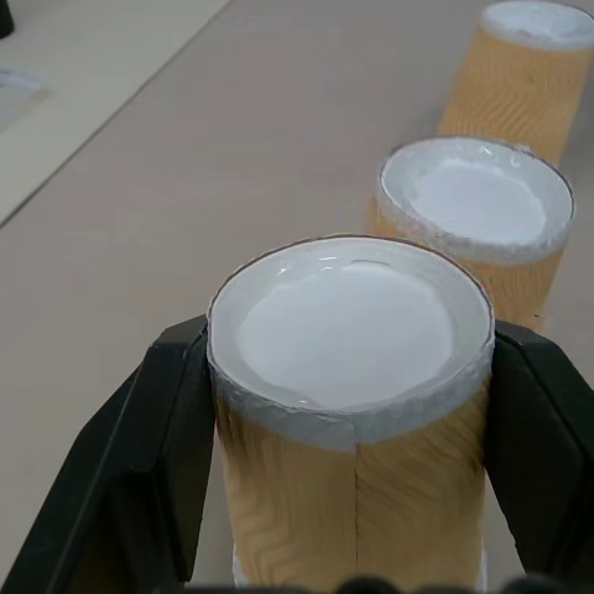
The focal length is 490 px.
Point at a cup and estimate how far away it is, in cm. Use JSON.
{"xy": [521, 79], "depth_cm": 21.2}
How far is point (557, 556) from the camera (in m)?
0.067
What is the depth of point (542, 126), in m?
0.226
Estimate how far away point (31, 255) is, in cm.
23.1
